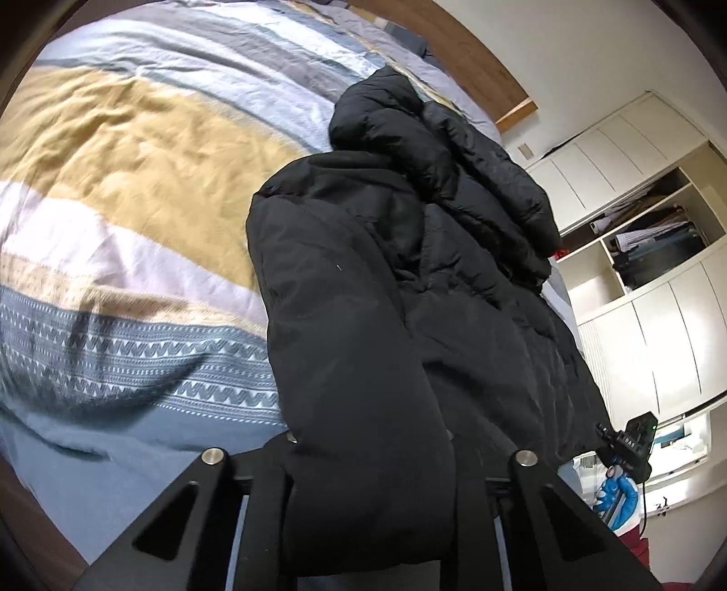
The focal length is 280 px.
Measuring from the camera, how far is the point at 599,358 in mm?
1224

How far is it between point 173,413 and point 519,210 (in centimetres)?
38.4

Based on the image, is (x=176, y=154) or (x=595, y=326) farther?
(x=595, y=326)

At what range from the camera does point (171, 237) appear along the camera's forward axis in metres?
0.143

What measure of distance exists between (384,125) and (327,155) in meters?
0.095

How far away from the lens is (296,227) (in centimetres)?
13.4

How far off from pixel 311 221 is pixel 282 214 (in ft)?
0.062

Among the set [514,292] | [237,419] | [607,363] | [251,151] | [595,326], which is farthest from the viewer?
[595,326]

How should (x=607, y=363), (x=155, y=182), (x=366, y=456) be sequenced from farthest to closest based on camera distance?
1. (x=607, y=363)
2. (x=155, y=182)
3. (x=366, y=456)

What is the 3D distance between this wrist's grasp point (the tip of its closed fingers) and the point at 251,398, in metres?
0.064

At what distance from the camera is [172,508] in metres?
0.044

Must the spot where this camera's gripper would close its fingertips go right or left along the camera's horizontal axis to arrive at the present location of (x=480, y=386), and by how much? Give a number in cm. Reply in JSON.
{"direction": "right", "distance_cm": 6.4}

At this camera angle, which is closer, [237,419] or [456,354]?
[237,419]

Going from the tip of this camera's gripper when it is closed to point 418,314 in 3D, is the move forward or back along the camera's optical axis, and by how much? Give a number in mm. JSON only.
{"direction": "forward", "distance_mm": 37}

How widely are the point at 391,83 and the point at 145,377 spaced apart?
45.5 cm

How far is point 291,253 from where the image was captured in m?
0.125

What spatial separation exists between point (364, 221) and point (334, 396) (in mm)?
134

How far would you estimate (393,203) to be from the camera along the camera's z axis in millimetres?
219

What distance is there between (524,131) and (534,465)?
252.9cm

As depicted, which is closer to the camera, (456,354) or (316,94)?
(456,354)

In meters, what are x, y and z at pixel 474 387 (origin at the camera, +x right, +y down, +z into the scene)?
(0.059, 0.044, 0.148)

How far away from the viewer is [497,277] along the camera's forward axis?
26.6 centimetres

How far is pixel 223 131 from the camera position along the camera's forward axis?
19.2cm

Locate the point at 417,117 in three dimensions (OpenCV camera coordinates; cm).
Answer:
(6.8, -27.7, 33.2)

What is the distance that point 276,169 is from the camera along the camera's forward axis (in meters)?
0.219

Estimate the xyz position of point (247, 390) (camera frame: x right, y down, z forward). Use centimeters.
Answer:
(-6.5, 4.3, 13.5)

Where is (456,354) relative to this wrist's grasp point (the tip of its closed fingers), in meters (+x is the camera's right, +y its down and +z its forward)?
(0.050, -0.009, 0.024)
